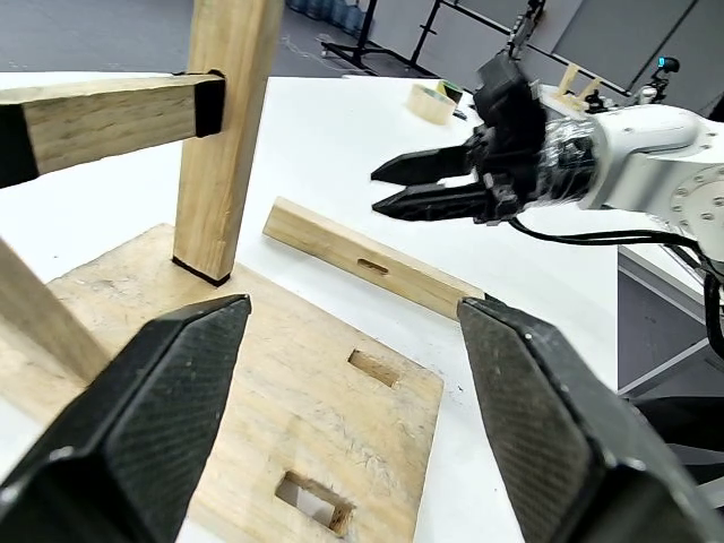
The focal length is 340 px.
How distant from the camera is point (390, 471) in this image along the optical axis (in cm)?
18.6

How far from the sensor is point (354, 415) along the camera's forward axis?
0.202 m

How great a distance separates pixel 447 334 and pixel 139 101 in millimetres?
277

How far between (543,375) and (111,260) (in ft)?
0.813

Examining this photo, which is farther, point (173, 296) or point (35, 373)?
point (173, 296)

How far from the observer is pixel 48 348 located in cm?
13.1

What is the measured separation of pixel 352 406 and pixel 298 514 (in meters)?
0.063

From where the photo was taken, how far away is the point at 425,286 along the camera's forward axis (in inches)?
12.73

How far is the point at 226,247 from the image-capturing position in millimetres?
223

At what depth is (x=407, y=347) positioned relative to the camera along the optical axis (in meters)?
0.292

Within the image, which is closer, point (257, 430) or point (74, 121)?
point (74, 121)

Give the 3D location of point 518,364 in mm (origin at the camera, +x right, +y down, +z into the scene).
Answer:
(30, 14, 66)

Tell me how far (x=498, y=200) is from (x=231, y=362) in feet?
0.639

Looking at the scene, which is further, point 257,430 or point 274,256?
point 274,256

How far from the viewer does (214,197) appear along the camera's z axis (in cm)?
20.2

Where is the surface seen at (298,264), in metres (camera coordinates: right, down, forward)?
(-0.059, -0.024, 0.313)

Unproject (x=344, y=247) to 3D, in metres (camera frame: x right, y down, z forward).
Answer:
(-0.017, -0.040, 0.316)

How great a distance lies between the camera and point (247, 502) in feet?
0.502

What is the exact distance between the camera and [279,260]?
0.307 meters

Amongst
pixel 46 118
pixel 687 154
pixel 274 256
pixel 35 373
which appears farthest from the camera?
pixel 274 256

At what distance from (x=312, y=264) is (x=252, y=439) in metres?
0.179

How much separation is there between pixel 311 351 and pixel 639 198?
0.239 meters

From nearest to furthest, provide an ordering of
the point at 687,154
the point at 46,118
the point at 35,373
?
the point at 46,118, the point at 35,373, the point at 687,154
